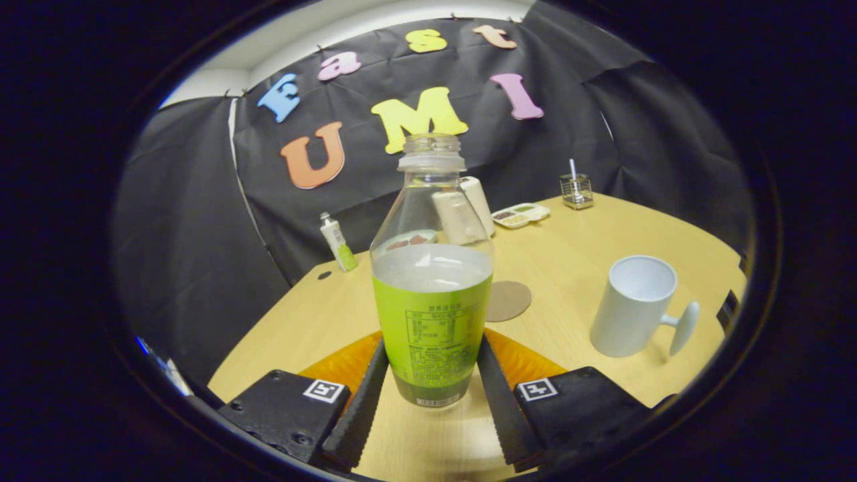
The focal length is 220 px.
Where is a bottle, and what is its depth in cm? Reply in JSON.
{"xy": [430, 250], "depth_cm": 9.3}
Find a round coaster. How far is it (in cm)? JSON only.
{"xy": [510, 300], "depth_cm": 29.5}
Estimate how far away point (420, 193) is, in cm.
9.9
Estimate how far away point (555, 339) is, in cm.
19.4
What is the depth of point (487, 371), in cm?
9.7
